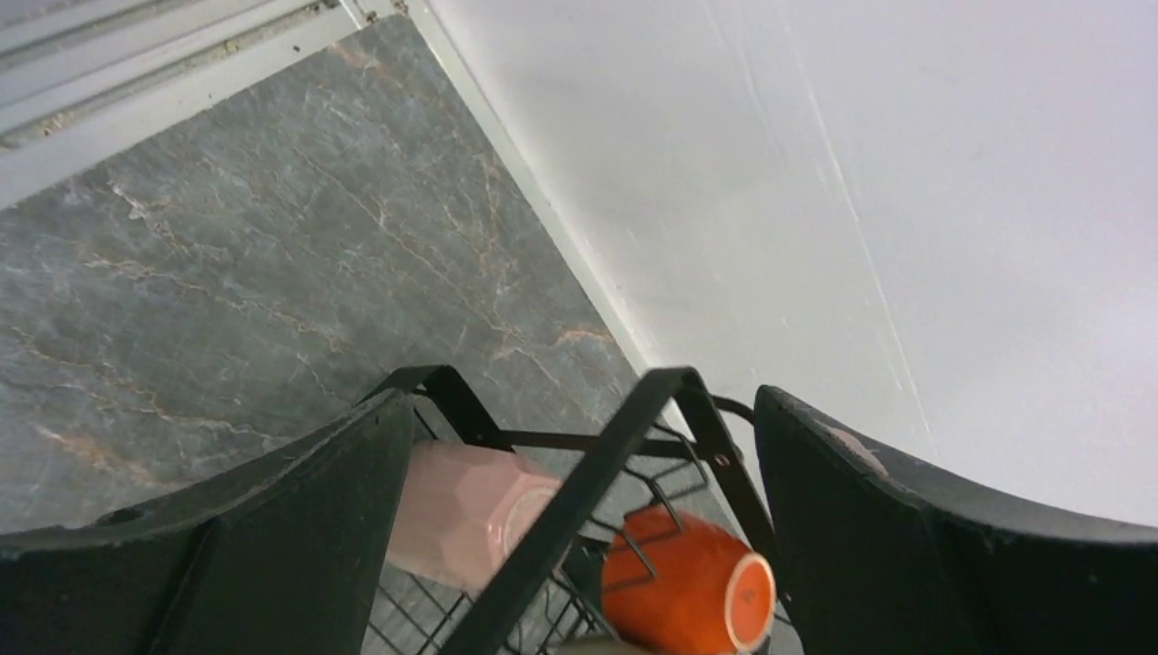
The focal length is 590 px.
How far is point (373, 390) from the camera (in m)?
0.378
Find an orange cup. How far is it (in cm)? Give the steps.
Location: (693, 610)
Edge pixels: (606, 560), (772, 615)
Size in the image = √((772 - 606)² + (615 - 560)²) = 175 px
Actual size ≈ 7.3 cm
Depth = focal length · actual size / size in the image = 590 · 7.3 / 175 = 24.6 cm
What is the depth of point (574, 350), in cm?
53.1
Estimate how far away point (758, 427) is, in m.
0.146
